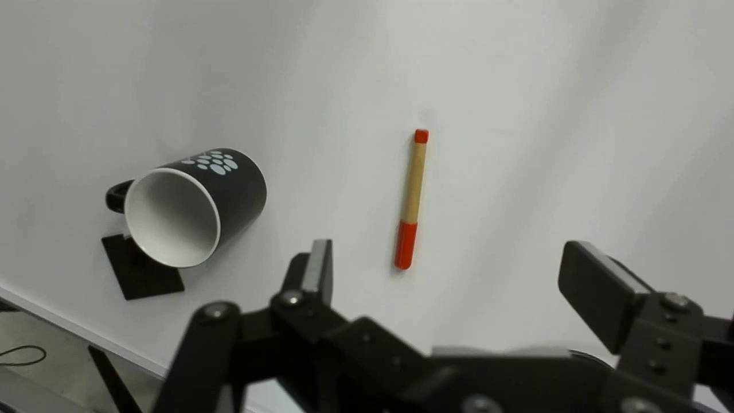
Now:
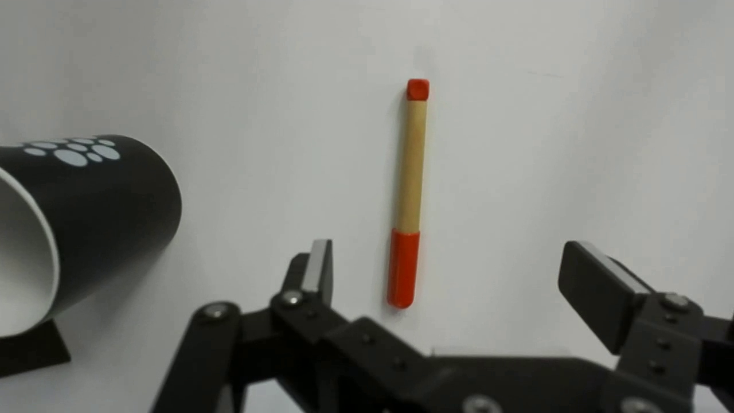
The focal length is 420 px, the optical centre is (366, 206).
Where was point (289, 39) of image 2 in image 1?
[343, 98]
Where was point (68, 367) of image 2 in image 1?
[182, 295]
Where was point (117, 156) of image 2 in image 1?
[236, 166]
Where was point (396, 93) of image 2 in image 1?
[406, 137]
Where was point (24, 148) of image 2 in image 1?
[196, 164]
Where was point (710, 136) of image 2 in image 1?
[600, 175]
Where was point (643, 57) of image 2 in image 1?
[561, 124]
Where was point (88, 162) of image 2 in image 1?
[225, 171]
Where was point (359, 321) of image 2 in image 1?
on the gripper
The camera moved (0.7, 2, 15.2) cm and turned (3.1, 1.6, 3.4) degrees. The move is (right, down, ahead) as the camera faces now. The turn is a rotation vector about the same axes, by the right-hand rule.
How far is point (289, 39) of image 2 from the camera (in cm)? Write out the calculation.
In image 1: (343, 98)
Lens distortion: small
Corrected for the turn = (343, 98) rotated by (-3.1, -1.6, -3.4) degrees = (326, 124)
Parallax in y = 124 - 39 = 85 px
Pixels from centre = 124 - 206 = -82 px
Depth = (focal length * move down - pixels from centre * move ahead) / parallax = (420 * 2 - (-82) * 15.2) / 85 = (840 - (-1246.4)) / 85 = 2086.4 / 85 = 24.5 cm
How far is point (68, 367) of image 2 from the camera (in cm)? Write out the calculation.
In image 1: (182, 295)
Lens distortion: small
Corrected for the turn = (182, 295) rotated by (-3.1, -1.6, -3.4) degrees = (172, 332)
Parallax in x = 172 - 68 = 104 px
Pixels from centre = 172 - 366 = -194 px
Depth = (focal length * move right - pixels from centre * move ahead) / parallax = (420 * 0.7 - (-194) * 15.2) / 104 = (294 - (-2948.8)) / 104 = 3242.8 / 104 = 31.2 cm
